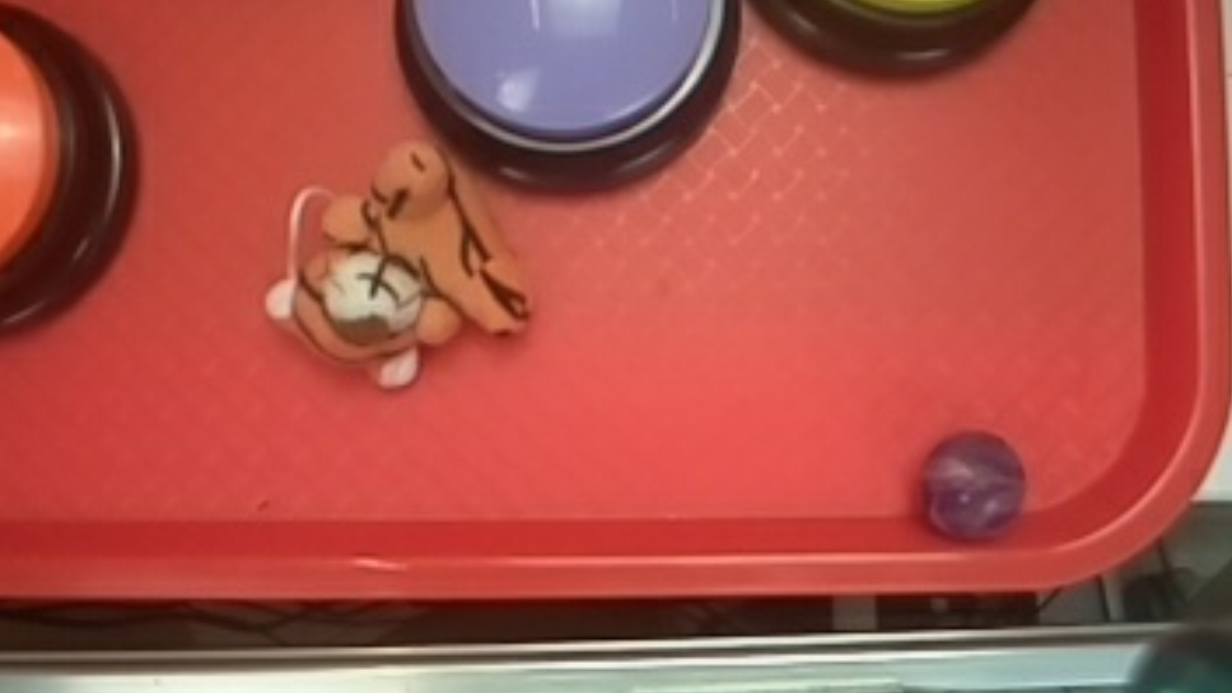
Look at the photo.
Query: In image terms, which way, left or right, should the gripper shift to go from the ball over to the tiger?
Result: Left
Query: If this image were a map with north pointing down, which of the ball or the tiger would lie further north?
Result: The ball
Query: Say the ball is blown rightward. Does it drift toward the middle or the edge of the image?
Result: The edge
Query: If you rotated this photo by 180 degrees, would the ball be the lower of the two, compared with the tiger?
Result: No
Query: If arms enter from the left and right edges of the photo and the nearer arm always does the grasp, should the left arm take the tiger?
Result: Yes
